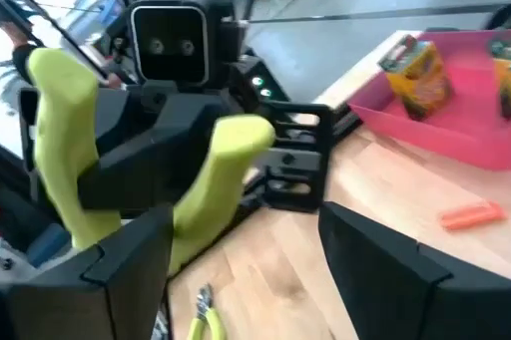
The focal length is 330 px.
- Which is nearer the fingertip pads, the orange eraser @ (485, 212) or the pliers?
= orange eraser
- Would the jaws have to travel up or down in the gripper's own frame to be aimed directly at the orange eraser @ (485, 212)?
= down
